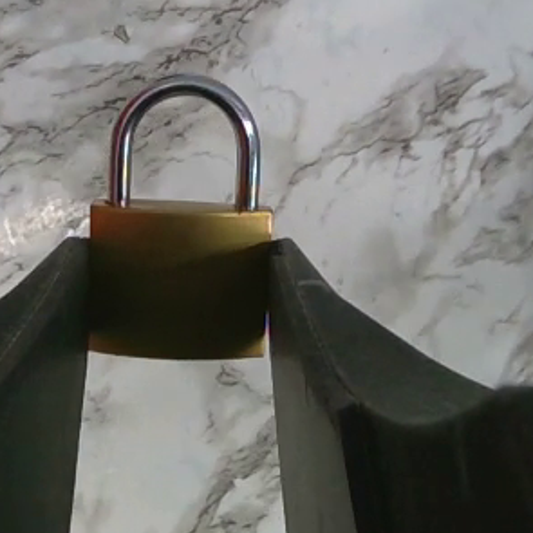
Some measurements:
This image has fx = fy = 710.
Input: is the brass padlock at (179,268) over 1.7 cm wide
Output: Yes.
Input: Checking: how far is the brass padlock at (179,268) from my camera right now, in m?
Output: Somewhere near 0.14 m.
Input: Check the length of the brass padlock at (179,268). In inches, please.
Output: Somewhere around 2 in.
